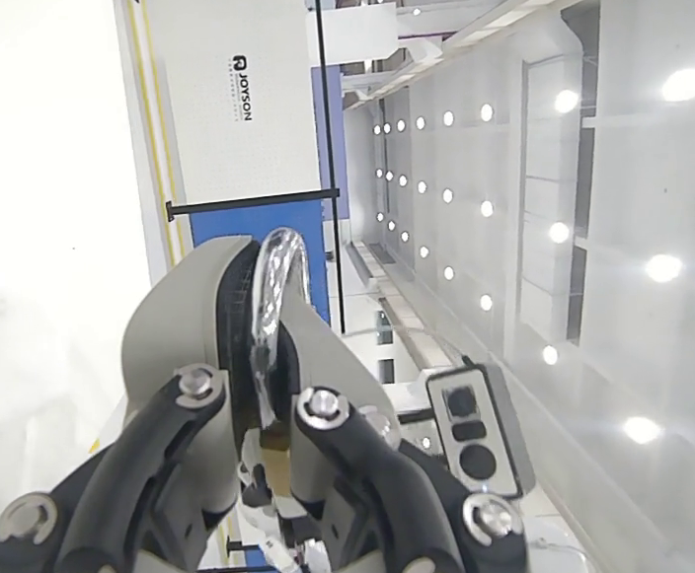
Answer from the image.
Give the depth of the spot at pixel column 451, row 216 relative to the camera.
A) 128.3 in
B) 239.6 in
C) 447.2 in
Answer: C
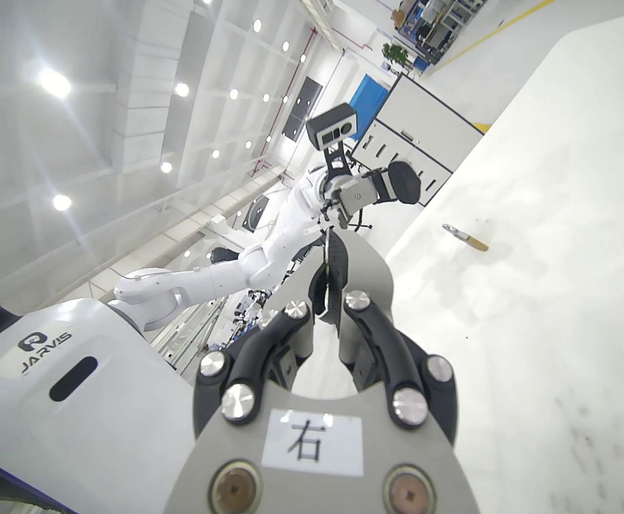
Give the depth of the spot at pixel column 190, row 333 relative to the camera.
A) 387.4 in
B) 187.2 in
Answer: B
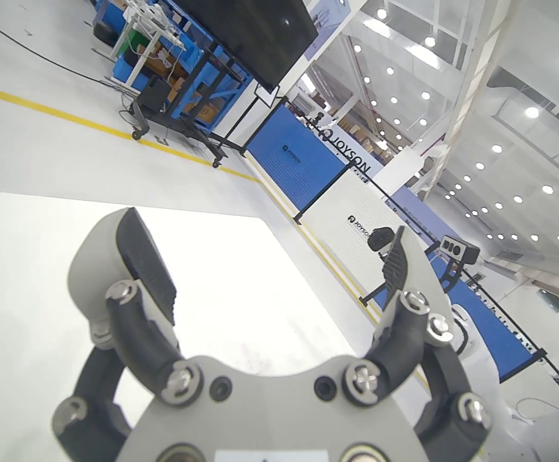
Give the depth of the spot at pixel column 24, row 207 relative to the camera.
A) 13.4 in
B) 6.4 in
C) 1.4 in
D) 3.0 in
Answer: A
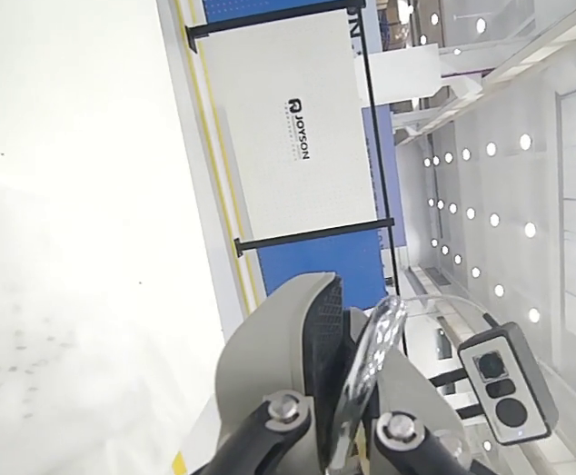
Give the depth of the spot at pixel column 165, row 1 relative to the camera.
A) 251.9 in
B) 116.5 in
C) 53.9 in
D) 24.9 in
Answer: B
